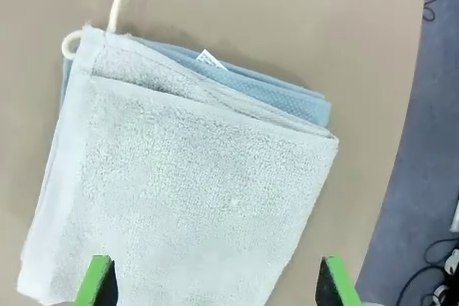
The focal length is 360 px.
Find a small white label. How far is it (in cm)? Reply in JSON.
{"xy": [206, 57], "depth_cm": 22.0}
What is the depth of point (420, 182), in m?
1.189
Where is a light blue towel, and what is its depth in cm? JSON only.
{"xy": [305, 104], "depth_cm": 22.2}
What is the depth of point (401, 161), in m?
1.172
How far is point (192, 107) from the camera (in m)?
0.212
